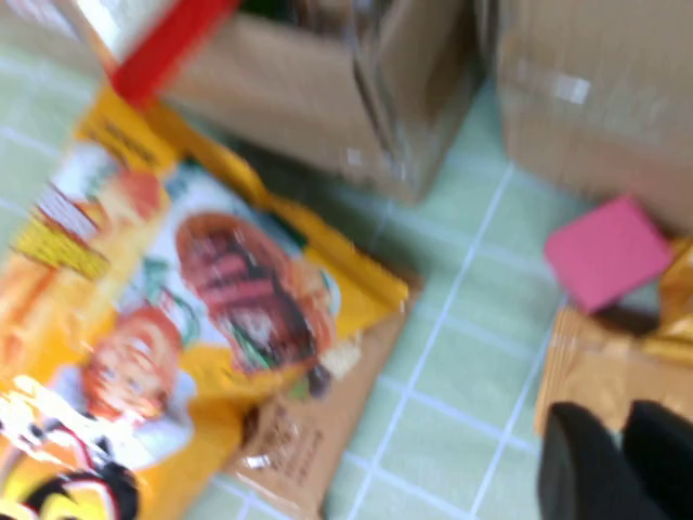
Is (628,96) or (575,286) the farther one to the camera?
(575,286)

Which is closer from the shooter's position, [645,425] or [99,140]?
[645,425]

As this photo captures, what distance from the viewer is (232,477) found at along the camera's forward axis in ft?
1.042

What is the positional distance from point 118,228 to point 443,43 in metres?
0.152

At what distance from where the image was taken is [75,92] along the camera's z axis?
39.8 centimetres

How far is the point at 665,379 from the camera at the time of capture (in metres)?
0.270

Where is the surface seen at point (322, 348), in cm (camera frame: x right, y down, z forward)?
(-1.0, 3.2, 28.3)

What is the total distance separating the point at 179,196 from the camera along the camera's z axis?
0.280 metres

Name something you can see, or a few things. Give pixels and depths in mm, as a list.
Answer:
- brown packet (606, 374): 280 mm

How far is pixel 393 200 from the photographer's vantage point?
34.3 cm

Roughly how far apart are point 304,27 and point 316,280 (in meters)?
0.116

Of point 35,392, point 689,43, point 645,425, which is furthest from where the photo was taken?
point 35,392

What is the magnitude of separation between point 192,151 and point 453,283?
0.140m

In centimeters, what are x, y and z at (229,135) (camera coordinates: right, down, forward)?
(-6.5, -7.8, 36.9)

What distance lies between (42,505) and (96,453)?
0.032 metres

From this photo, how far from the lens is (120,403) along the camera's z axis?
0.839ft

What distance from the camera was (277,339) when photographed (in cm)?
27.3

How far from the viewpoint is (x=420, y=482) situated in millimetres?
307
